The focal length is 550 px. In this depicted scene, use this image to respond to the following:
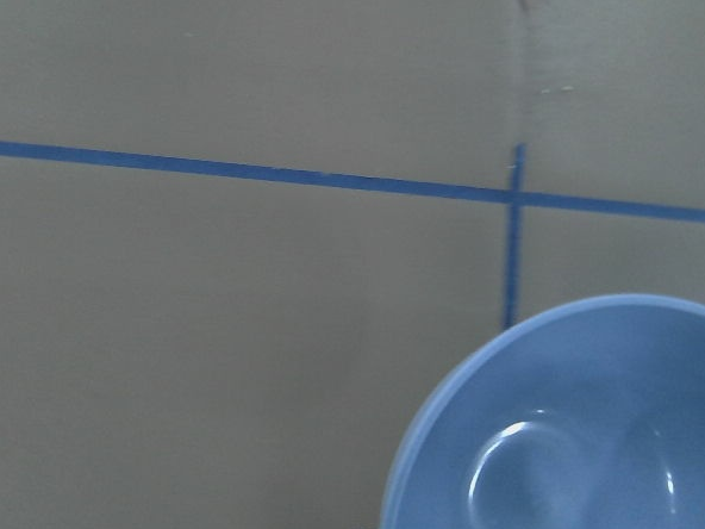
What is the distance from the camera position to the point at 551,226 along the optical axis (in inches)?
15.28

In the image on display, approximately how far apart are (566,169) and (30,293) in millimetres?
368

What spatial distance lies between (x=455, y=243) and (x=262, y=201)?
0.133 metres

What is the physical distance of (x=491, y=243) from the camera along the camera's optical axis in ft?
1.250

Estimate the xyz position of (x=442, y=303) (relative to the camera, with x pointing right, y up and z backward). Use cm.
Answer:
(6.0, -2.6, -37.1)

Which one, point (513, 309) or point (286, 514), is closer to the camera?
point (286, 514)

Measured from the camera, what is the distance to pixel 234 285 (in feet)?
1.177

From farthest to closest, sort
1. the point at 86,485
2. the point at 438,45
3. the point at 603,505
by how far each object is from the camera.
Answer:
the point at 438,45 → the point at 86,485 → the point at 603,505

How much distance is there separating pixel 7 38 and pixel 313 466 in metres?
0.348

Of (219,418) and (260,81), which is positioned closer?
(219,418)

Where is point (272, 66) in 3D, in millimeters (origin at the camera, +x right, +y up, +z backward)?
(-56, 138, -385)

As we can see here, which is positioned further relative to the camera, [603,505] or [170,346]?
[170,346]

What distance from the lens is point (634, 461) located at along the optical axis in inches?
7.88

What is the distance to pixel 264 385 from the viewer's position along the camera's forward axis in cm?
35.1

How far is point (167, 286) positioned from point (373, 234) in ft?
0.456

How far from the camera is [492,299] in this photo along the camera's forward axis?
37.5 cm

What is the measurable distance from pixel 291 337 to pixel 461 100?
205 millimetres

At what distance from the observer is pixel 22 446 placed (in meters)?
0.330

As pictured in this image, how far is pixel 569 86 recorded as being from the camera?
1.337ft

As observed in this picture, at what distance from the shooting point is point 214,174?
369 millimetres

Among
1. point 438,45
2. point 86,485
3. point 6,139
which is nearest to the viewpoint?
point 86,485

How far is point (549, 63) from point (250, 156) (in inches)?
8.97

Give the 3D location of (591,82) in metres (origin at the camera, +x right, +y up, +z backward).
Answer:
(0.175, 0.133, -0.410)
